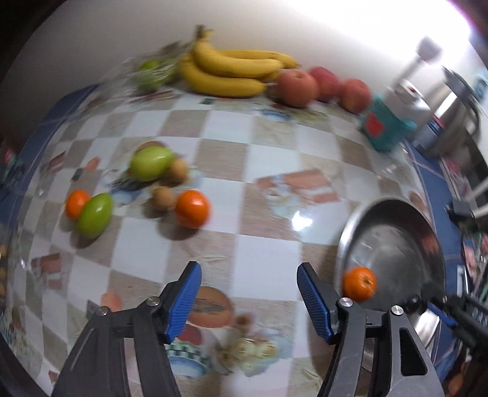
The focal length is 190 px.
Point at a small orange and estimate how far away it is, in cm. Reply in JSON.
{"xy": [192, 210], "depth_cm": 16.3}
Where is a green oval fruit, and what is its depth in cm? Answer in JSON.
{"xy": [149, 163], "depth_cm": 18.0}
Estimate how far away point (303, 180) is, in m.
0.225
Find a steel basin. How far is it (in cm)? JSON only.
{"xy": [387, 236], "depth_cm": 20.7}
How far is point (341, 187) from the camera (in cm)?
22.7
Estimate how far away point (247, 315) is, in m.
0.160
